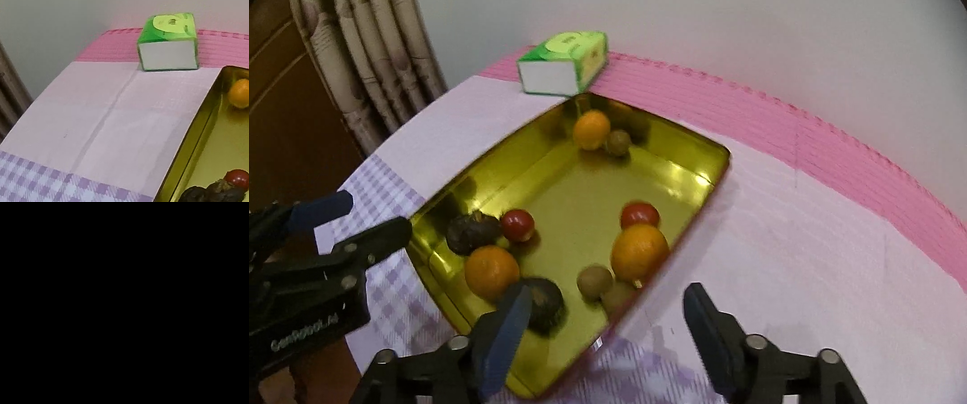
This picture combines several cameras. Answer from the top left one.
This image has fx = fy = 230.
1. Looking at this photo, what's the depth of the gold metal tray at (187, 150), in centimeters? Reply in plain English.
Looking through the camera, the gold metal tray at (187, 150) is about 21.2 cm away.
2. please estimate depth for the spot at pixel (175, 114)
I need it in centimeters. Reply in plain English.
In camera coordinates, the spot at pixel (175, 114) has a depth of 29.6 cm.
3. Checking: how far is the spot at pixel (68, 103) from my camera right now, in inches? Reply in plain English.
The spot at pixel (68, 103) has a depth from the camera of 14.9 in.
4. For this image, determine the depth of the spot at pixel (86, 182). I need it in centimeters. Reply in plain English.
The depth of the spot at pixel (86, 182) is 24.7 cm.
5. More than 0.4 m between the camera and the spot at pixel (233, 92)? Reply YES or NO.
NO
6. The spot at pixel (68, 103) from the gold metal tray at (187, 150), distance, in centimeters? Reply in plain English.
The actual distance between the spot at pixel (68, 103) and the gold metal tray at (187, 150) is close to 23.5 cm.
